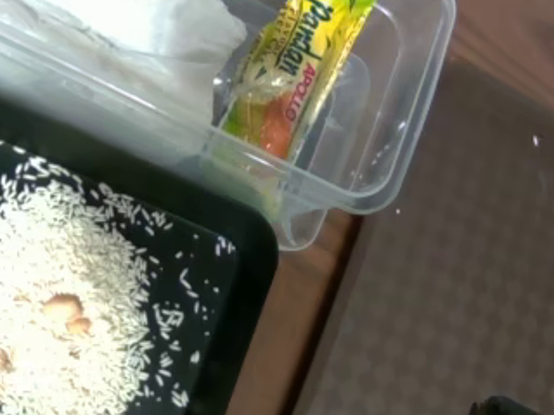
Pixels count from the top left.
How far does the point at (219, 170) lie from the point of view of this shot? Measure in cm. 27.8 centimetres
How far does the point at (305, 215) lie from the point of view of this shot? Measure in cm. 34.4 centimetres
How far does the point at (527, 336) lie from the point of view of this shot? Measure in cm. 38.8 centimetres
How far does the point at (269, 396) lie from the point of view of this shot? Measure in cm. 32.0 centimetres
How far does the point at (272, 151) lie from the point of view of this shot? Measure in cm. 32.5 centimetres
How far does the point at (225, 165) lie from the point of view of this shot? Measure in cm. 26.5 centimetres
